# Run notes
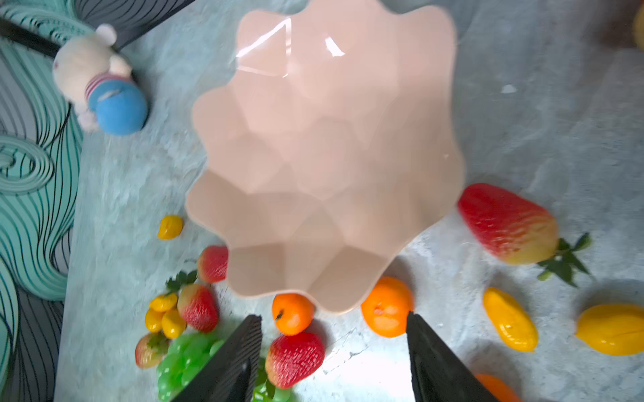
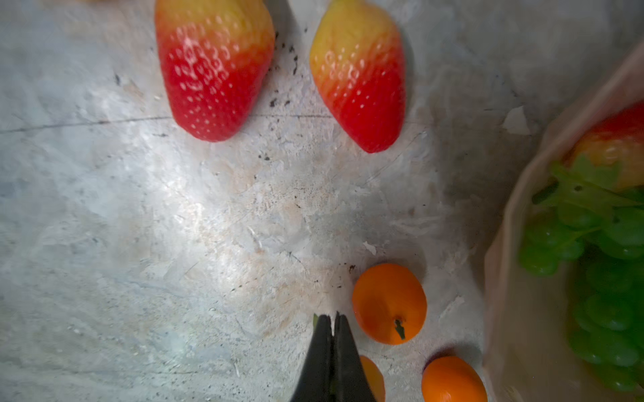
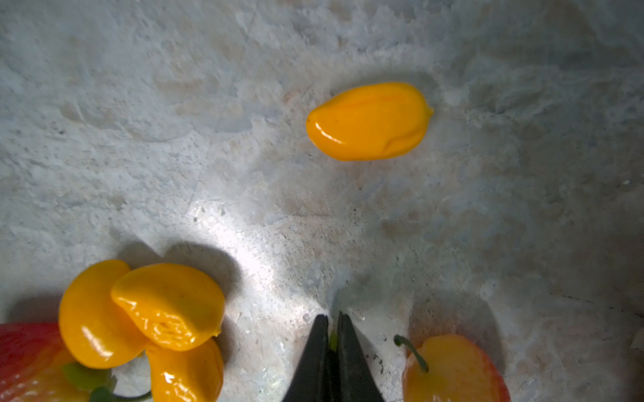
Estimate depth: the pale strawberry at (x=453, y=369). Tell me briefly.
3.4 inches, roughly.
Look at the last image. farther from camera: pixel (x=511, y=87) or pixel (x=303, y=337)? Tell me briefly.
Pixel (x=303, y=337).
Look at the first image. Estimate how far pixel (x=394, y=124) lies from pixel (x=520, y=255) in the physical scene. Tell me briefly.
About 4.7 inches apart.
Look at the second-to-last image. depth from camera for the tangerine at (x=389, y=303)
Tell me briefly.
About 4.8 inches.
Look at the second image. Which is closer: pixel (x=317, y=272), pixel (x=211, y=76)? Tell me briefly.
The closer one is pixel (x=211, y=76).
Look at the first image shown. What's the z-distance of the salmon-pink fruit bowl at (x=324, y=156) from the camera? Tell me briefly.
9.3 inches, roughly.
